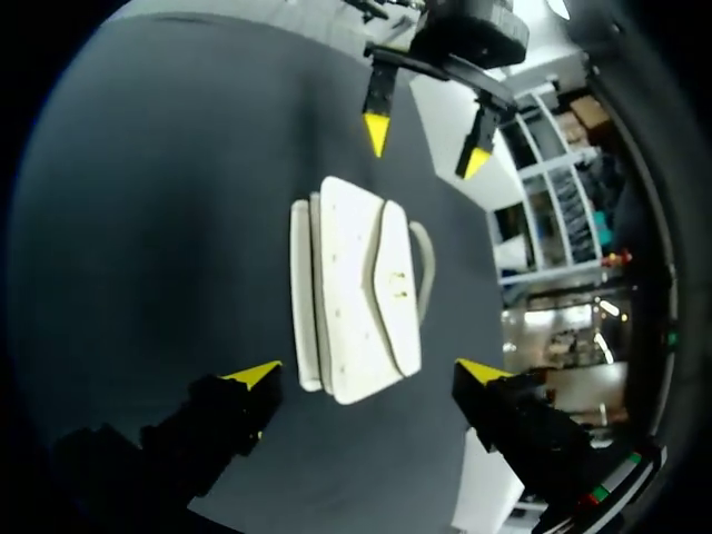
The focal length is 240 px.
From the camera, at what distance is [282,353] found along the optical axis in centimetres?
20.2

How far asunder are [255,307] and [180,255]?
0.08 metres

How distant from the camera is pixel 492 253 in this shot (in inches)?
24.95

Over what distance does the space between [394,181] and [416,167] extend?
3.88 inches

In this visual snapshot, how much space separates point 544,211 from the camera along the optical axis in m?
2.10

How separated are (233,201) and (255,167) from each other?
0.160 feet

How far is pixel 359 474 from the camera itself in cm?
22.4

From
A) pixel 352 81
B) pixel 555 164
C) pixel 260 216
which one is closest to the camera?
pixel 260 216

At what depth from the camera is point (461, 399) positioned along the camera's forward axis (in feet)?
0.30

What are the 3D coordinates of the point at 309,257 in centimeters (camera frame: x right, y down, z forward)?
(-5.8, -1.9, 23.0)

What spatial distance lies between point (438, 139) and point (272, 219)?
441 mm

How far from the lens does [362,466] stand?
9.02 inches

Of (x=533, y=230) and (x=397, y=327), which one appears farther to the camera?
(x=533, y=230)

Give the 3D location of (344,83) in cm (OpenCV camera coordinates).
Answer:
(-4.3, -35.8, 33.1)

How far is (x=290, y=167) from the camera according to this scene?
24.0 centimetres

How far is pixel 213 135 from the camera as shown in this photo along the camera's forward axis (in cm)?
17.7

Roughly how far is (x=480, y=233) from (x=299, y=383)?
1.894 feet

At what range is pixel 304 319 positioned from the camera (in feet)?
0.72

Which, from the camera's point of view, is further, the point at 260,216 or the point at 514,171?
the point at 514,171

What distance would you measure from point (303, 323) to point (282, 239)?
0.09 metres

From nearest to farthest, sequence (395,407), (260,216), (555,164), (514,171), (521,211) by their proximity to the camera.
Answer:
(260,216), (395,407), (514,171), (555,164), (521,211)

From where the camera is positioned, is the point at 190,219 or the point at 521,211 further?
the point at 521,211

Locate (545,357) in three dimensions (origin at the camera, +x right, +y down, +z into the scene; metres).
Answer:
(3.035, 1.389, 3.004)
